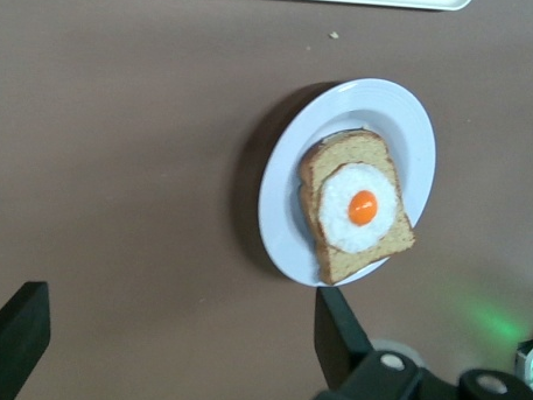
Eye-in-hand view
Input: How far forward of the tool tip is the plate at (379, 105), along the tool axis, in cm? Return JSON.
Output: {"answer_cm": 28.4}
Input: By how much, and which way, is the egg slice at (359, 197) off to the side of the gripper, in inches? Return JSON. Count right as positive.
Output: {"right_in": 6.1}
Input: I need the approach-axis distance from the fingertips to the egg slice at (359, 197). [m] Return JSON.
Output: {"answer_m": 0.277}
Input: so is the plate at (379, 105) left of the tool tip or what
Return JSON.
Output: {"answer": false}
